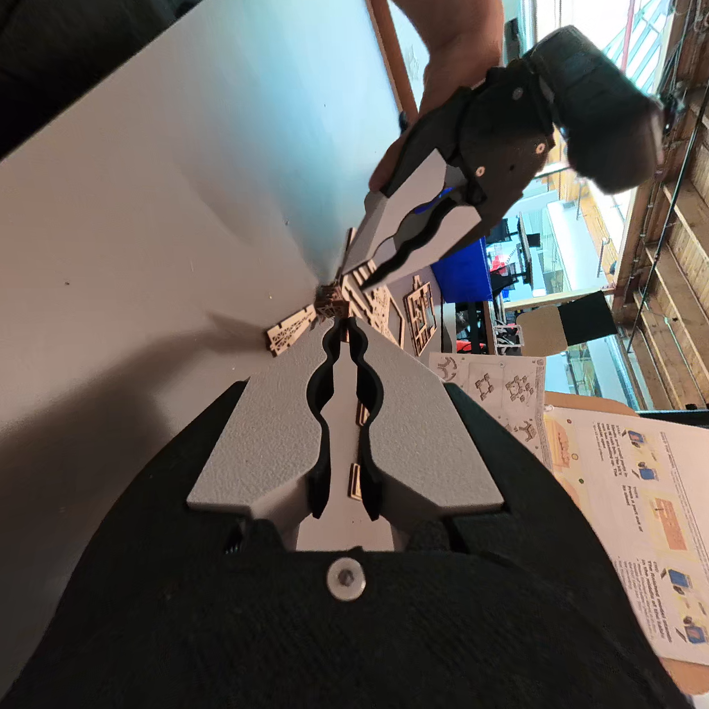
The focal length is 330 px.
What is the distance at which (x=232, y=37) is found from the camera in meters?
0.198

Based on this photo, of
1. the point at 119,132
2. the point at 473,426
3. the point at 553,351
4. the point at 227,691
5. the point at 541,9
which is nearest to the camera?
the point at 227,691

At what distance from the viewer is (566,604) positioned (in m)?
0.052

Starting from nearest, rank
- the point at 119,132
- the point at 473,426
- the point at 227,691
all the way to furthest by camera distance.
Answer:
the point at 227,691 → the point at 473,426 → the point at 119,132

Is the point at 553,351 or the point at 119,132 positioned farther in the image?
the point at 553,351

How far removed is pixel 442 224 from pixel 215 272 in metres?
0.162

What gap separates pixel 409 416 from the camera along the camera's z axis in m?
0.084

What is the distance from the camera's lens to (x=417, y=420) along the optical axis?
0.273 ft

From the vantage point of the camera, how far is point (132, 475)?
119mm

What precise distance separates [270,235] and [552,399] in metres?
0.513

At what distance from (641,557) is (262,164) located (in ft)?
1.993

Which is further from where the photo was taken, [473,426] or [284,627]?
[473,426]

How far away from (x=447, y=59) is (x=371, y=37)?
0.386 metres

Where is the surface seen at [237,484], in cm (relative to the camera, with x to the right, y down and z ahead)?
(-2.4, 2.6, 6.7)

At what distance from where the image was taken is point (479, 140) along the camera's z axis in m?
0.206

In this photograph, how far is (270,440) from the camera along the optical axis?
7.7 cm

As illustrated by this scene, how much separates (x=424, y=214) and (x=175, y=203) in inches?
7.29

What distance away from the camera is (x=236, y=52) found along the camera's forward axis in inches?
7.88

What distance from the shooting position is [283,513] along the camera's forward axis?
6.9 centimetres

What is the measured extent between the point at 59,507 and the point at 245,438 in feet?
0.241

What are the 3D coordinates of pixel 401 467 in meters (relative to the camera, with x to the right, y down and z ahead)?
(0.010, 0.024, 0.071)

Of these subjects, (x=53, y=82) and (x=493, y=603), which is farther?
(x=53, y=82)

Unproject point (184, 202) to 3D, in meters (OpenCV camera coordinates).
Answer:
(-0.081, -0.072, 0.153)
